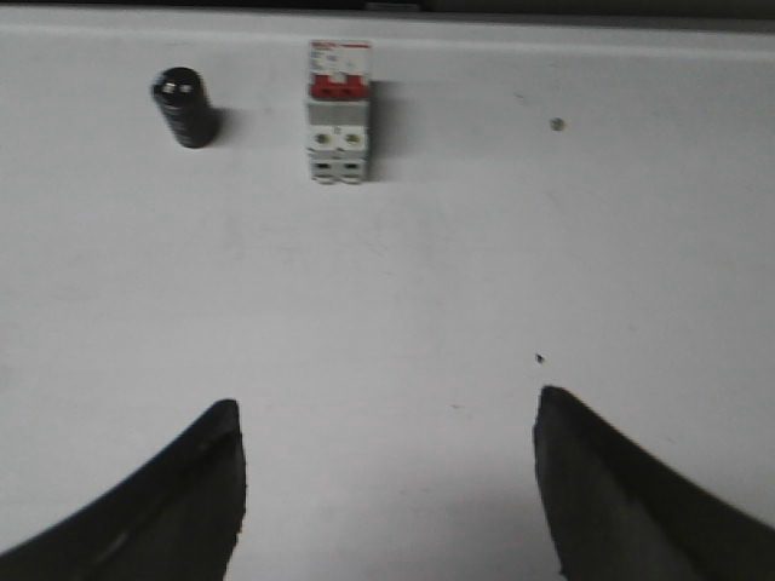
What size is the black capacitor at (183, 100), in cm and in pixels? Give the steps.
Physical size ≈ 4.9 cm
Endpoints: (167, 69), (205, 144)
Apparent size = sqrt((205 - 167)^2 + (144 - 69)^2) = 84 px
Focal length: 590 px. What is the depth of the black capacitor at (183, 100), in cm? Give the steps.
Depth = focal length * physical size / apparent size = 590 * 4.9 / 84 = 34.4 cm
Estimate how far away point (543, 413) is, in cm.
10.8
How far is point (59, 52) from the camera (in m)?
0.413
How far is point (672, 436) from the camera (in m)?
0.346
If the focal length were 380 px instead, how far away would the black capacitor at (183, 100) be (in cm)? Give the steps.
Depth = focal length * physical size / apparent size = 380 * 4.9 / 84 = 22.2 cm
